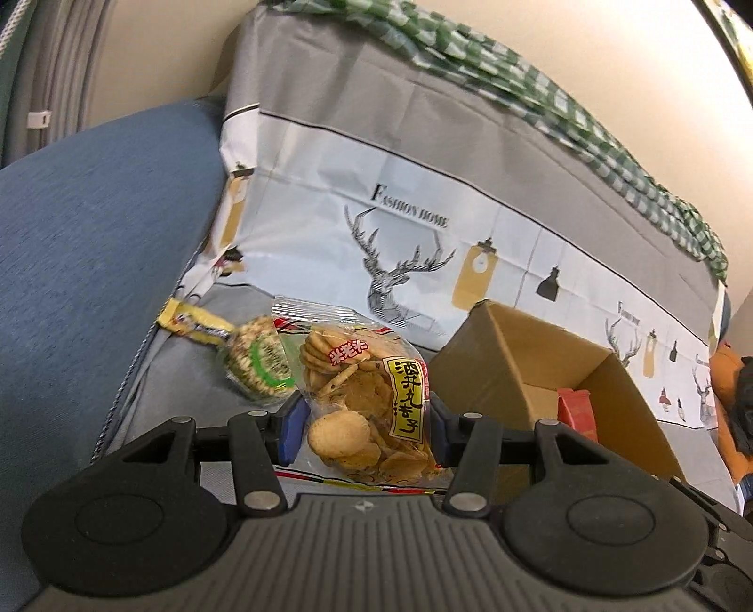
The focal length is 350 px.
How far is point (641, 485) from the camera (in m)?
0.052
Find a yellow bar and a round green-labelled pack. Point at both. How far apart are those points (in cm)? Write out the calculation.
Yellow bar: pixel (196, 322), depth ~ 30.7 cm
Round green-labelled pack: pixel (259, 362), depth ~ 29.5 cm
Difference across the image ~ 7.7 cm
Depth difference = 30.7 - 29.5 = 1.2 cm
Distance = sqrt(difference across the image**2 + depth difference**2) = sqrt(7.7**2 + 1.2**2) = 7.8 cm
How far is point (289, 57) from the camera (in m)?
0.403
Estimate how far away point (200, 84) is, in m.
0.551
